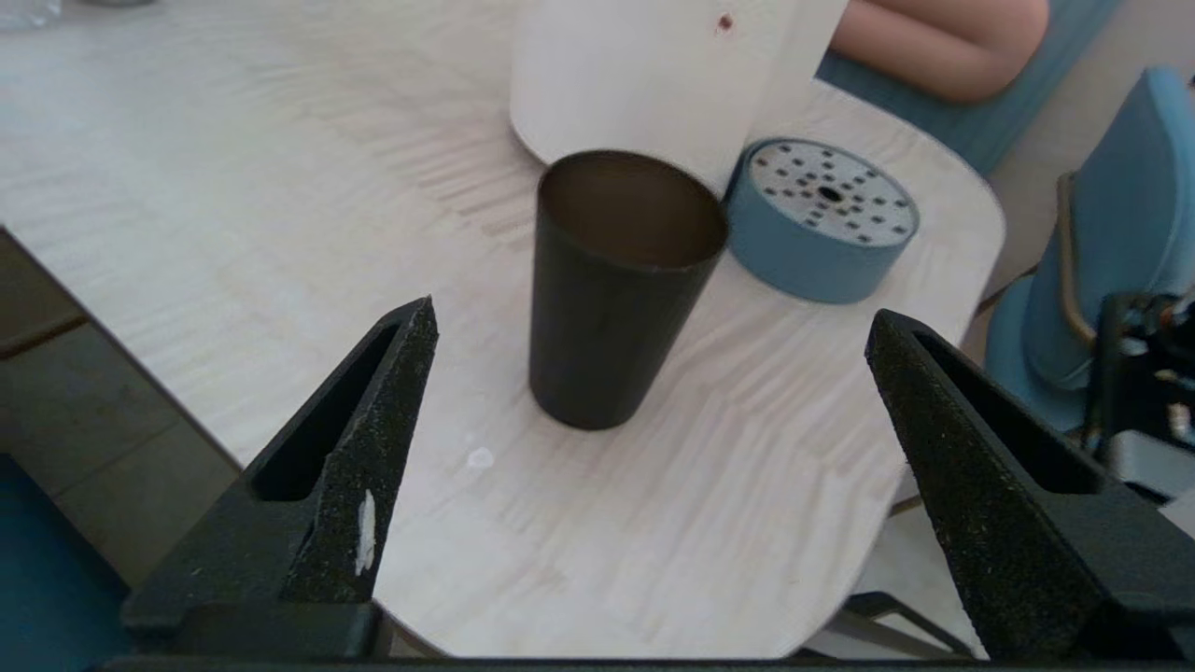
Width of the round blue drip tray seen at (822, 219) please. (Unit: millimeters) 121 mm
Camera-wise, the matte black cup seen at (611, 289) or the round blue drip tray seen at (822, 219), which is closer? The matte black cup
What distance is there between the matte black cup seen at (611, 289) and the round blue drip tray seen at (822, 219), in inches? 8.6 in
